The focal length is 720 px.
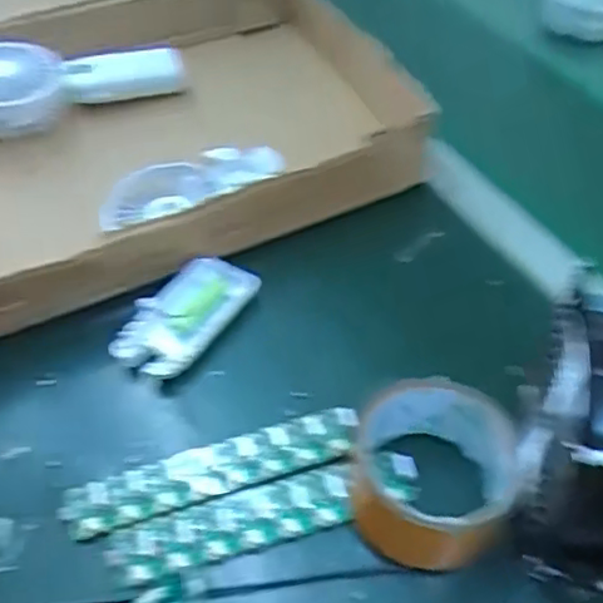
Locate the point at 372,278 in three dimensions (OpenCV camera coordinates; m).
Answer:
(0.052, -0.016, 0.518)

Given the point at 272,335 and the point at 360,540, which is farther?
the point at 272,335

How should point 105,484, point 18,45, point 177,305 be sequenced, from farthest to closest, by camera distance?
1. point 18,45
2. point 177,305
3. point 105,484

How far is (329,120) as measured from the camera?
697 mm

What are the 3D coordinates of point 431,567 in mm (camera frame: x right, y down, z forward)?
(68, 139, 375)

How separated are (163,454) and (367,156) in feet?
0.822

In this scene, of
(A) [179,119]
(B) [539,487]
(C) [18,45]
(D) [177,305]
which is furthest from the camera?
(A) [179,119]

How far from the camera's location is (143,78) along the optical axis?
25.05 inches

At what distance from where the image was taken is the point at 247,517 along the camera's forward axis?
0.396 meters

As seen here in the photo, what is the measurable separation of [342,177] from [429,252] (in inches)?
3.31

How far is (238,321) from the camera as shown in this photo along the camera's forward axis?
0.492 metres

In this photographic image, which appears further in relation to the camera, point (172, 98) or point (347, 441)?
point (172, 98)

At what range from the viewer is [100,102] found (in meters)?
0.639

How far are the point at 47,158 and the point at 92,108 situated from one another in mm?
58

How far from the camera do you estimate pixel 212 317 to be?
48.4cm

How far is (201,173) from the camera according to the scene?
0.562 meters

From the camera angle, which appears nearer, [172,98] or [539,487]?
[539,487]

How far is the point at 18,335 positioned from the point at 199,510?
0.588ft

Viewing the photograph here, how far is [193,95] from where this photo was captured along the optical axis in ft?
2.226

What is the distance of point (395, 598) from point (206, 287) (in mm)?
234

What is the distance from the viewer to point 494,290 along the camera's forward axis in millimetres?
500

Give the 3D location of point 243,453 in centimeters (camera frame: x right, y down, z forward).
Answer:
(-3.2, 8.7, 42.1)

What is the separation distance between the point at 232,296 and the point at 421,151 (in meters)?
0.187
